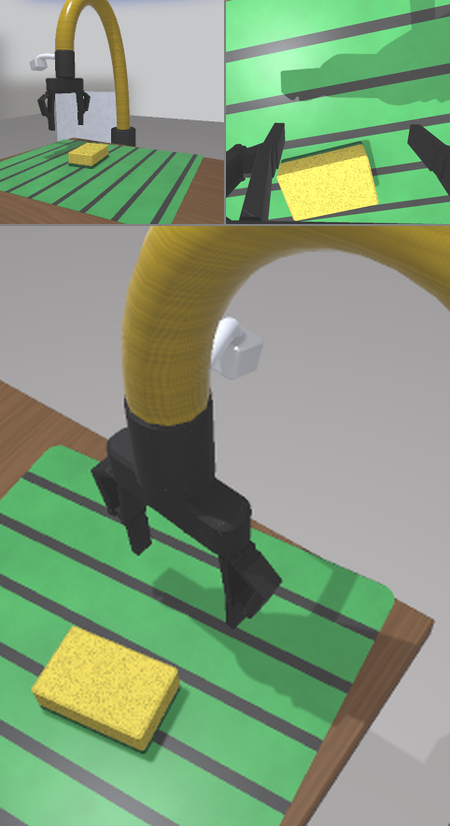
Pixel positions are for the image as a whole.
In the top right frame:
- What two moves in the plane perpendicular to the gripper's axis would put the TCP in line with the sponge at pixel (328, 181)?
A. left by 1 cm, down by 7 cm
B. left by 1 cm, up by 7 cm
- A
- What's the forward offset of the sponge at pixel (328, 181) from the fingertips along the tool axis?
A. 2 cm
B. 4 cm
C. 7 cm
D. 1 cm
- B
